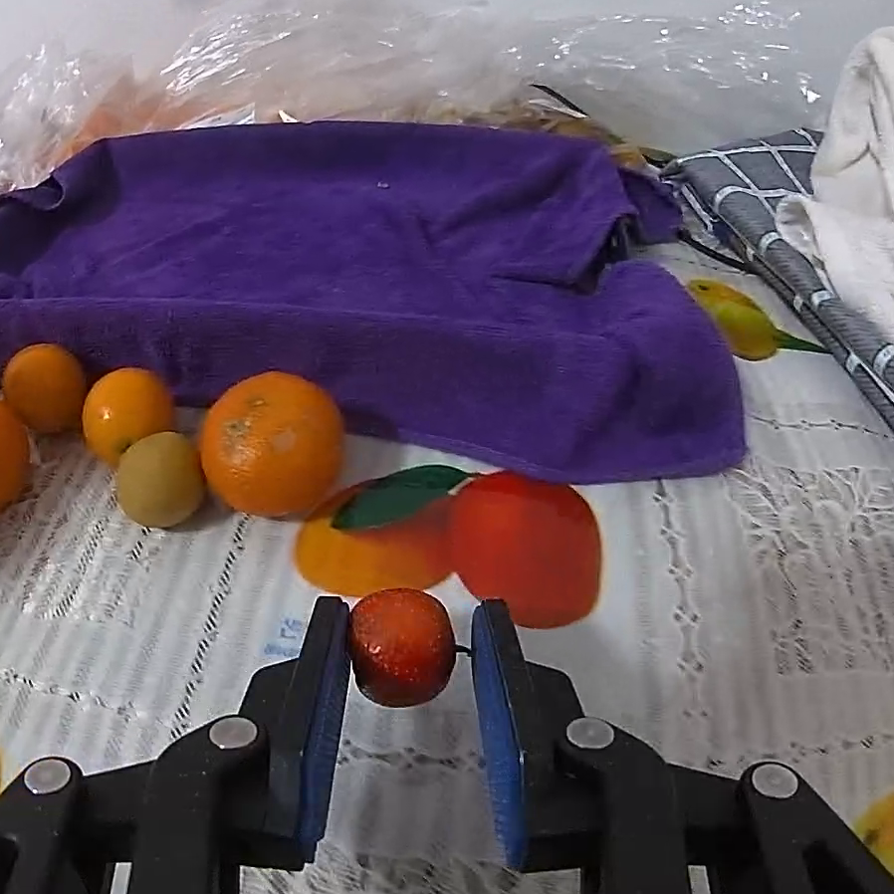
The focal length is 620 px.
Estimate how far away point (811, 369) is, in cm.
21.7
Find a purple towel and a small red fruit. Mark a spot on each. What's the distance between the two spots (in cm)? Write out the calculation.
Purple towel: at (428, 271), depth: about 25.1 cm
Small red fruit: at (400, 635), depth: about 10.8 cm
Difference across the image: about 11.2 cm
Depth difference = 25.1 - 10.8 = 14.3 cm
Total distance = sqrt(difference across the image^2 + depth difference^2) = sqrt(11.2^2 + 14.3^2) = 18.2 cm
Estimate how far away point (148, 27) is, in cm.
37.0
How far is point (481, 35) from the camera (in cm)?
31.3
